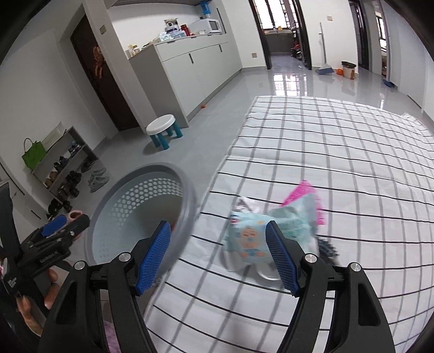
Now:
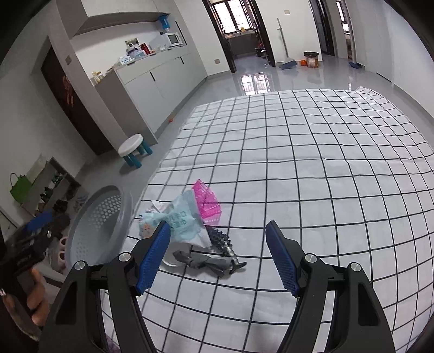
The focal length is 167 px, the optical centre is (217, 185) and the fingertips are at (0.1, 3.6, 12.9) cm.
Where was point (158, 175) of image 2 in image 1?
[231, 164]
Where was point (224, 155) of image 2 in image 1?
[309, 156]
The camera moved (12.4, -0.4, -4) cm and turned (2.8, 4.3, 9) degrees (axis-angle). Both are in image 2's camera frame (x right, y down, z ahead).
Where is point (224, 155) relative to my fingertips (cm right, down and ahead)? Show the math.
In image 1: (309, 156)
Lens distortion: too large to triangulate
Depth ≈ 31.8 cm
Right of the camera = (x - centre x) × depth / focal length = (224 - 217) × 31.8 / 167 = 1.3 cm
Down from the camera = (y - centre y) × depth / focal length = (155 - 185) × 31.8 / 167 = -5.7 cm
From the fingertips = (right, down, depth) - fingertips = (1.3, -5.7, 31.8) - (0.1, 3.6, 12.9) = (1.2, -9.3, 18.9) cm
Between the fingers? no
